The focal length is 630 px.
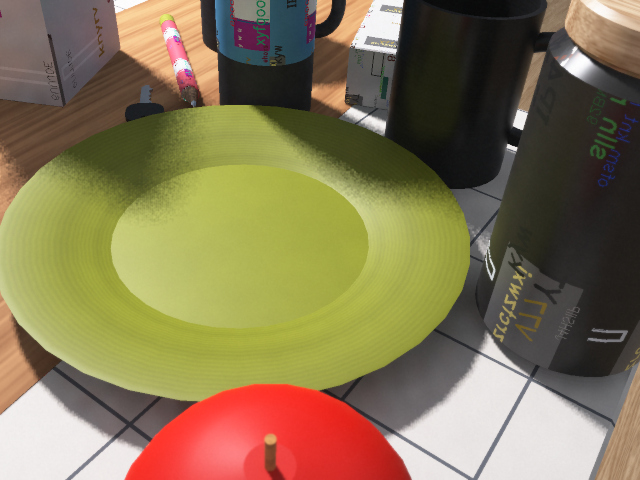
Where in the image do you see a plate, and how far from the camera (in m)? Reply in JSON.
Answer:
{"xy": [232, 252], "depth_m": 0.296}

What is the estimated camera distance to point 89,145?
33.7 centimetres

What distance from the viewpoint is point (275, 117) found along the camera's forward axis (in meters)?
0.375

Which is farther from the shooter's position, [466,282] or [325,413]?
[466,282]

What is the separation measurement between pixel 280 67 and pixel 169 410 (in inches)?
8.60

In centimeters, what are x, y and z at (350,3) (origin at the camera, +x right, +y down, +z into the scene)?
(2.8, -21.5, 57.6)

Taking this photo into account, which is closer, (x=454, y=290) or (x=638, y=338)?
(x=638, y=338)

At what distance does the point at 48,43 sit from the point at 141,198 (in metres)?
0.126

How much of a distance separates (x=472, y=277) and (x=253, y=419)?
17.6 centimetres

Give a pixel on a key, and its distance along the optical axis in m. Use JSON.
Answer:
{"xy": [143, 106], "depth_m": 0.400}

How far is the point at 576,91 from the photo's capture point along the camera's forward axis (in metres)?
0.194

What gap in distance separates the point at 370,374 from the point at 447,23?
16.9 cm

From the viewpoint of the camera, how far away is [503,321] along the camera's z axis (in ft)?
0.838

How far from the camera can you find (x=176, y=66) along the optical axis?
43.1 centimetres

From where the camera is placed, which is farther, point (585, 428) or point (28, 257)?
point (28, 257)

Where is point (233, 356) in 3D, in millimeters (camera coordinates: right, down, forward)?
(-33, 44, 239)

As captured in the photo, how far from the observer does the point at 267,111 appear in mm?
377

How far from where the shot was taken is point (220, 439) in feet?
0.471

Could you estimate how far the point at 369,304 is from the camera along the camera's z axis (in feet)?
0.875
